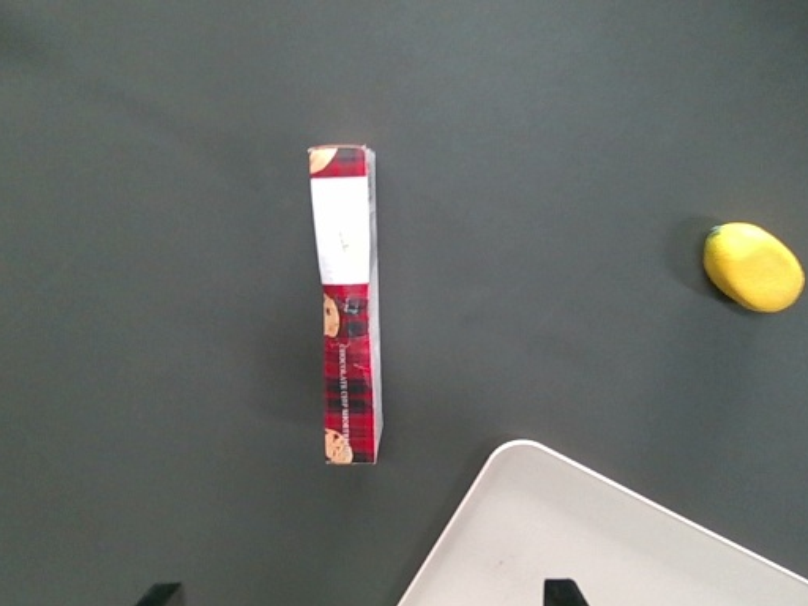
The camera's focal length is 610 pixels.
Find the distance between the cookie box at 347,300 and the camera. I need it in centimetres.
The cookie box at 347,300 sits about 44.6 centimetres away.
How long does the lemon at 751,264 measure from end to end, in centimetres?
Best guess, 8.6 centimetres.
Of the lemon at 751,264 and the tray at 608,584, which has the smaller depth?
The lemon, by the look of it.
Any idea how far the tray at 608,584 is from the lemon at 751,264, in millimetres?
About 324 millimetres, straight-line.
